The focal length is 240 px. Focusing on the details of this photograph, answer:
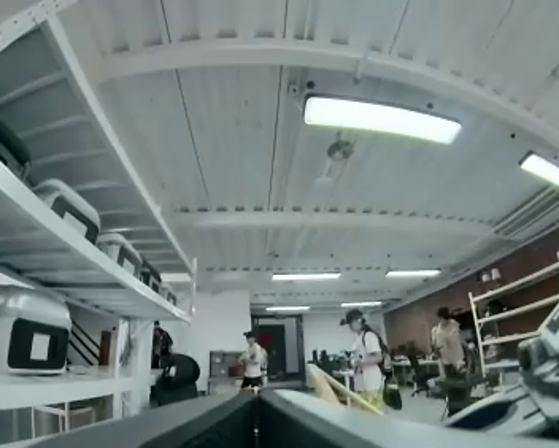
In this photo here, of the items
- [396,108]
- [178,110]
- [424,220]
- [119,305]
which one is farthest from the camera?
[424,220]

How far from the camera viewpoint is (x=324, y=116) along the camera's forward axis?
1.549 m

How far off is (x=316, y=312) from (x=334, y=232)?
2.385 meters

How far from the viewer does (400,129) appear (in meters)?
1.611

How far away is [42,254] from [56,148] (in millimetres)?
431

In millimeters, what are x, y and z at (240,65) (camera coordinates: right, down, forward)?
(-248, -1110, 1567)

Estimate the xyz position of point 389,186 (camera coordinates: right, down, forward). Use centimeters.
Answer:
(129.0, -46.7, 275.8)

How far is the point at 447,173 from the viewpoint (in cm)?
255.2

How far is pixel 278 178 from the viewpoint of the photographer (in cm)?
259.3

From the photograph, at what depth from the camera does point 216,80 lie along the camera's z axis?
1633 millimetres

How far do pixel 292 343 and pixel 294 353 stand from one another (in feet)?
0.727

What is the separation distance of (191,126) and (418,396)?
19.960 ft

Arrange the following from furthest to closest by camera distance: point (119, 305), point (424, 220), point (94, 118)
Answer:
point (424, 220) > point (119, 305) > point (94, 118)

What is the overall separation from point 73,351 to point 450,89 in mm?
6149

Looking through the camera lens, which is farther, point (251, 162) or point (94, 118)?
point (251, 162)

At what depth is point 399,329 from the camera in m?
4.991

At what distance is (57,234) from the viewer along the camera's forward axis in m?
0.474

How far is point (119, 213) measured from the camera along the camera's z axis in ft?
3.797

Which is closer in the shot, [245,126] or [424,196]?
[245,126]

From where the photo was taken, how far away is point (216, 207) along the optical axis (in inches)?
115.06

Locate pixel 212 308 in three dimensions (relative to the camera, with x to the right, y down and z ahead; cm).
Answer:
(-158.3, 196.4, 519.5)

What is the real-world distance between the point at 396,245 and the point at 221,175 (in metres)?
3.195

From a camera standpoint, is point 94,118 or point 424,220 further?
point 424,220
